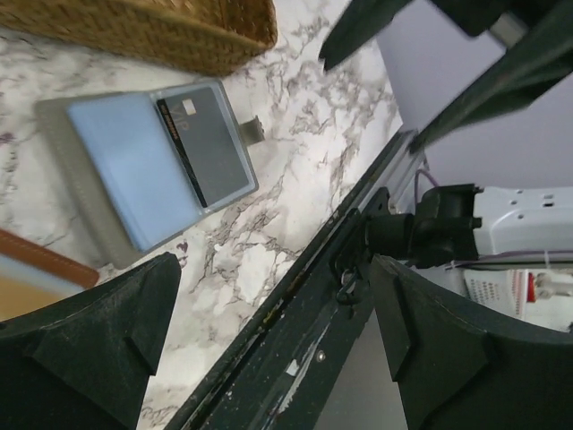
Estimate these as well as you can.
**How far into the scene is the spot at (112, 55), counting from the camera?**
23.9 centimetres

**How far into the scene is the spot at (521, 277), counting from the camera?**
98.9 centimetres

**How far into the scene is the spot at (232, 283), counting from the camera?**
30.3 centimetres

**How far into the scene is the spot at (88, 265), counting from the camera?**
21.5 centimetres

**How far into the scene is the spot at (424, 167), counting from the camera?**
70.9 centimetres

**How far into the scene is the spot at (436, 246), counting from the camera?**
38.8 centimetres

